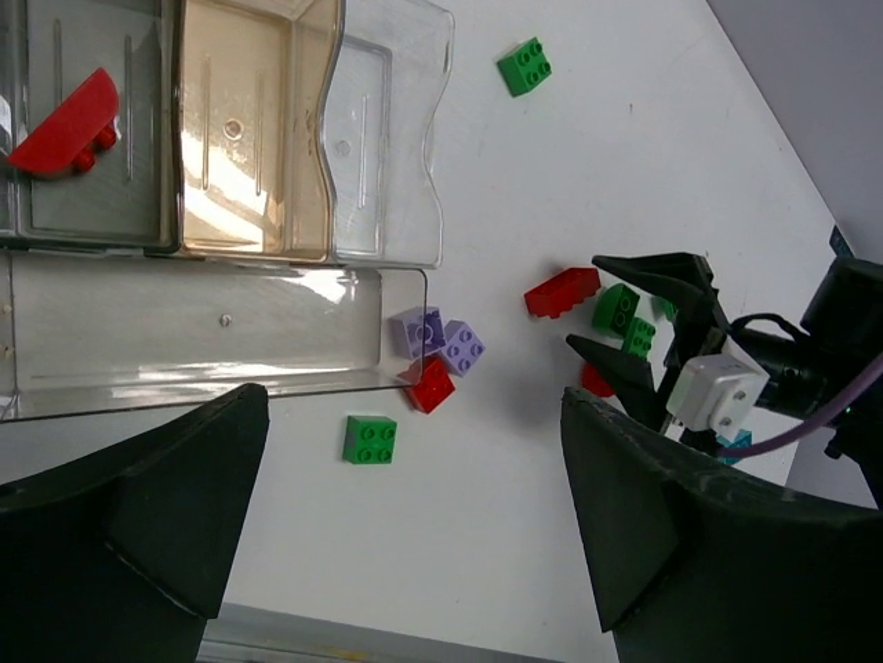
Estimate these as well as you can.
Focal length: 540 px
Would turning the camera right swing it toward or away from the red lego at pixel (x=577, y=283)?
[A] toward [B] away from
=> [A]
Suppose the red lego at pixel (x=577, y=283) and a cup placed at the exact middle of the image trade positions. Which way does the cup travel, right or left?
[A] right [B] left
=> [A]
